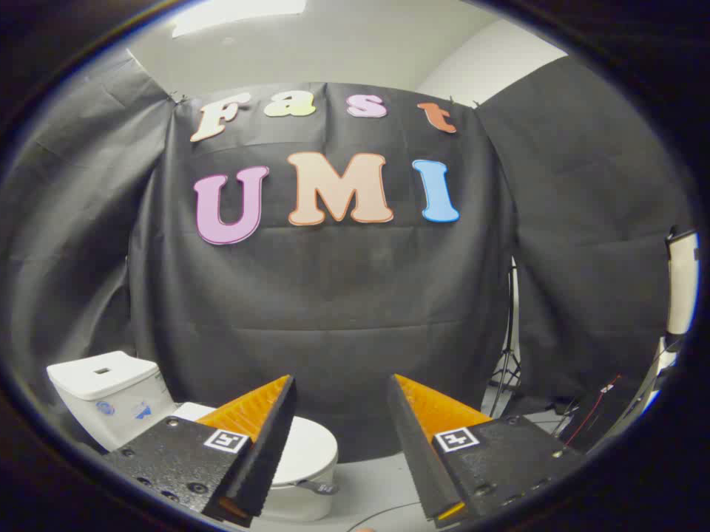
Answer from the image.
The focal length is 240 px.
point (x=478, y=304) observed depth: 82.5 centimeters
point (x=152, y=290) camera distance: 62.5 centimeters
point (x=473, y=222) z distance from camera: 84.4 centimeters
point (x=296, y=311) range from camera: 72.9 centimeters
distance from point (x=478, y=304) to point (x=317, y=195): 76.5 centimeters
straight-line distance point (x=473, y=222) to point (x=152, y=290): 125.8 centimeters
